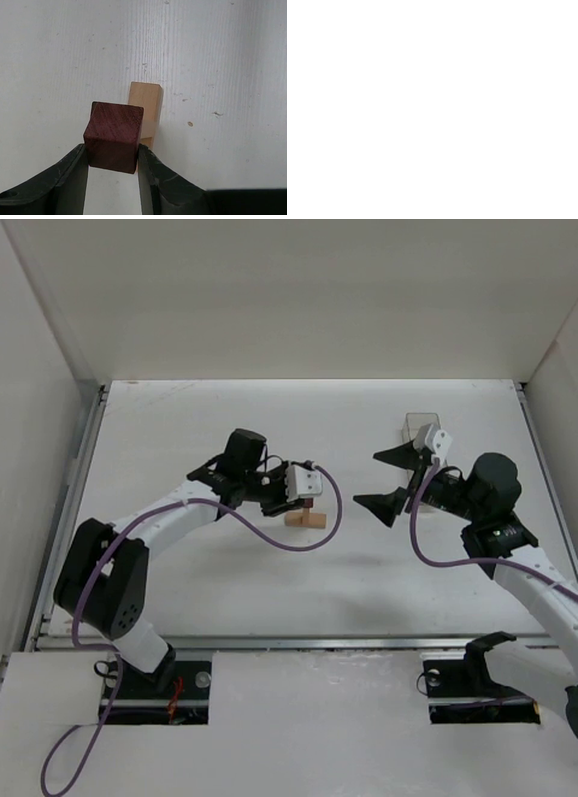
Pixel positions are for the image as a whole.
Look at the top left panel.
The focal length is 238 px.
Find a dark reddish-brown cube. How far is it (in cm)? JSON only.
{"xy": [114, 135], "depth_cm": 12.7}
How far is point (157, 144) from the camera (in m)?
0.25
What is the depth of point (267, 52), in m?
0.22
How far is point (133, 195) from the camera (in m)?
0.25
